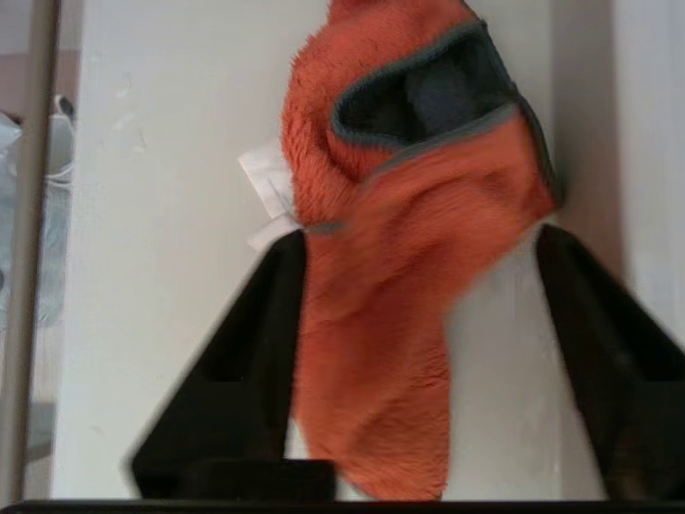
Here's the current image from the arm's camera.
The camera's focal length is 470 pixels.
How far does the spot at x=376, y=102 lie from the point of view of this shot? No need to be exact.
It's about 16 cm away.

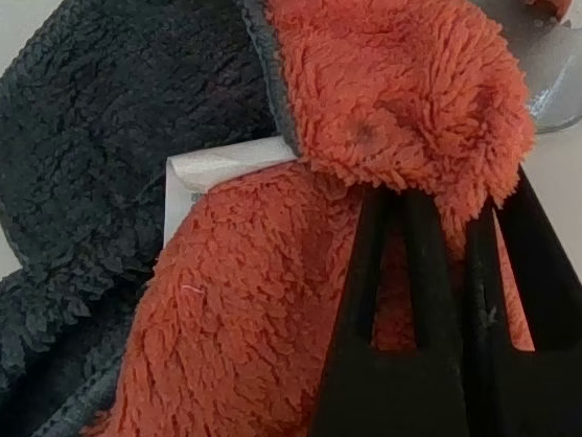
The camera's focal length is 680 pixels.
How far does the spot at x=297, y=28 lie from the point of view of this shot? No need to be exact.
It's about 13 cm away.

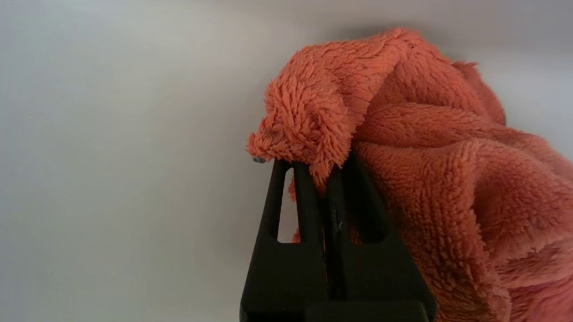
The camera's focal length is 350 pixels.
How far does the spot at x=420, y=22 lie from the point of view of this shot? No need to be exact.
It's about 14 cm away.

